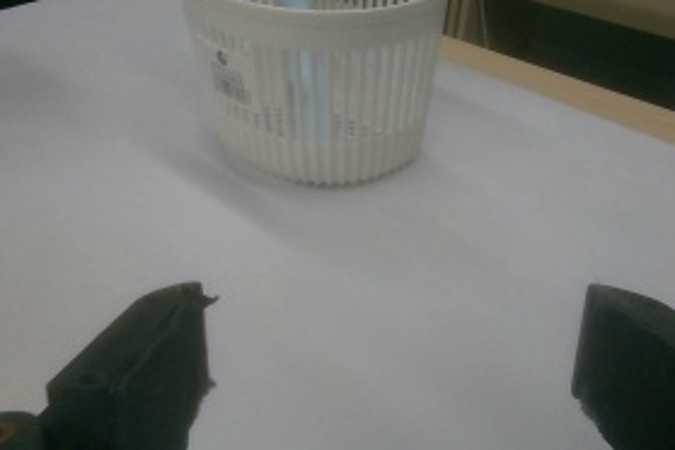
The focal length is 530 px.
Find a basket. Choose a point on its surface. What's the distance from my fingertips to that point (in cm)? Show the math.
Where the fingertips would meet: at (383, 318), depth ~ 11.2 cm
Basket: at (315, 78), depth ~ 26.1 cm
Forward = object depth - fingertip depth = 26.1 - 11.2 = 14.9 cm
Right of the fingertips ~ -2.2 cm
Down from the fingertips ~ -10.9 cm
Distance = sqrt(forward**2 + right**2 + down**2) = sqrt(14.9**2 + (-2.2)**2 + (-10.9)**2) = 18.6 cm
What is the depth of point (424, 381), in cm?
22.4
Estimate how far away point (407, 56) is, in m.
0.263
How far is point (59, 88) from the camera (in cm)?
39.8
